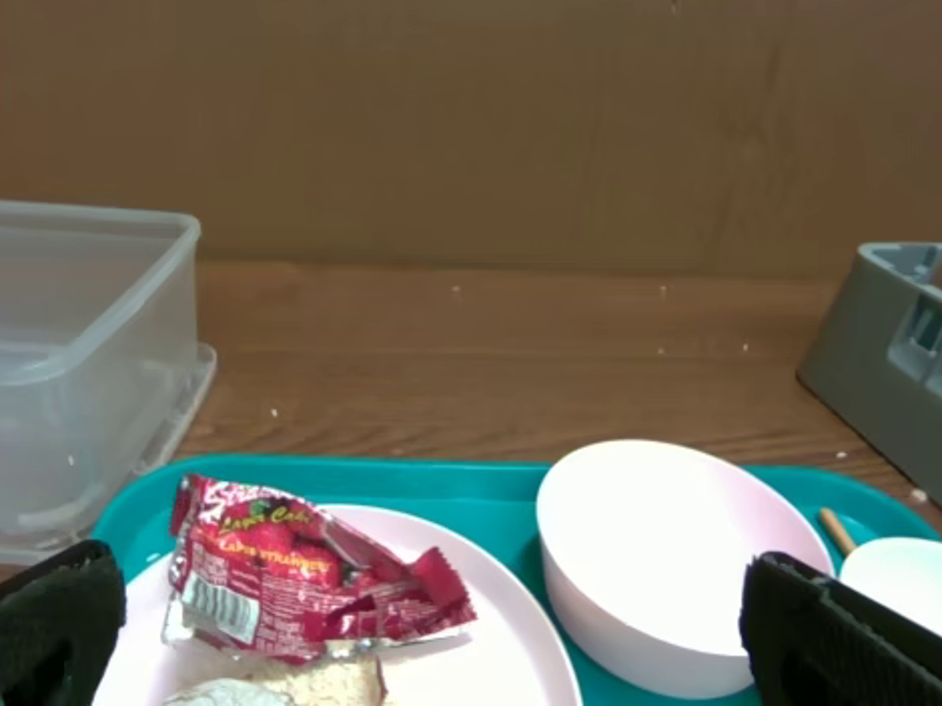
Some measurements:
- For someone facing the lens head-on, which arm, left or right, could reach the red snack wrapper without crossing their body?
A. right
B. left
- A
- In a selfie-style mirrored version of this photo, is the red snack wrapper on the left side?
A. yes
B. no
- B
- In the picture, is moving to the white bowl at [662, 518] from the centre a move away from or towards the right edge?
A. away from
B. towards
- B
